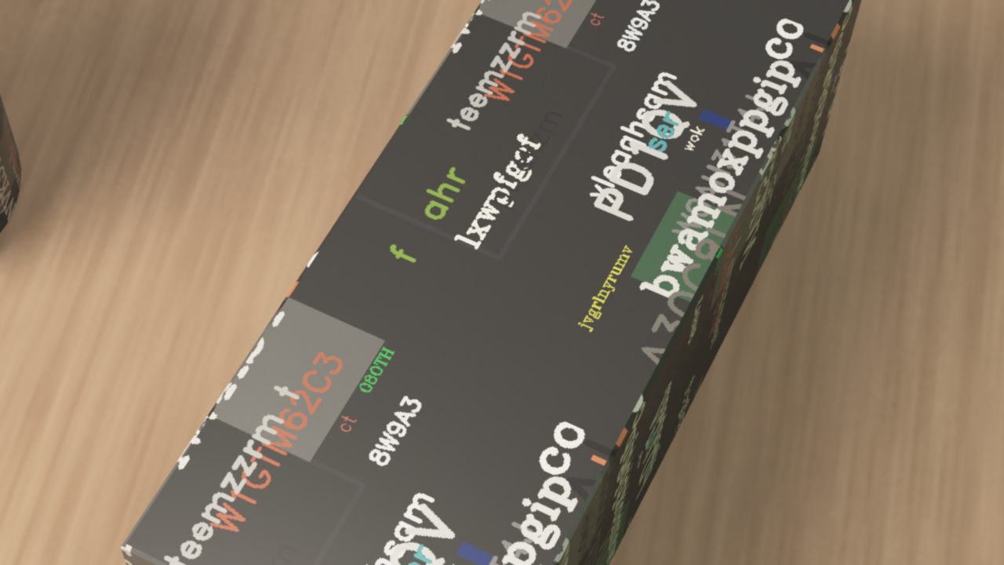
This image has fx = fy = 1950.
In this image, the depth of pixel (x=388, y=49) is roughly 51.6 cm.
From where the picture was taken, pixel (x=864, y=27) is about 52.4 cm away.
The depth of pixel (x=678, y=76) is 42.3 cm.
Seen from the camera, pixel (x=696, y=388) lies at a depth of 45.9 cm.
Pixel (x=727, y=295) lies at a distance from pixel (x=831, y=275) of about 5.2 cm.
